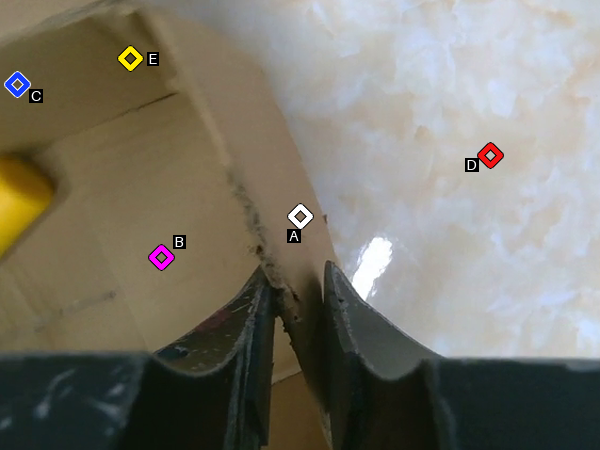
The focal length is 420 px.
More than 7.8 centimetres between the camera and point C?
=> Yes.
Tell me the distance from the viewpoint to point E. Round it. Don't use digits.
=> Fifteen centimetres.
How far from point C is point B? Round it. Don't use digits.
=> Ten centimetres.
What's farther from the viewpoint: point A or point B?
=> Point B.
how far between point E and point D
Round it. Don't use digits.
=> Eighteen centimetres.
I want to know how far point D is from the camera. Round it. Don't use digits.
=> Twenty-two centimetres.
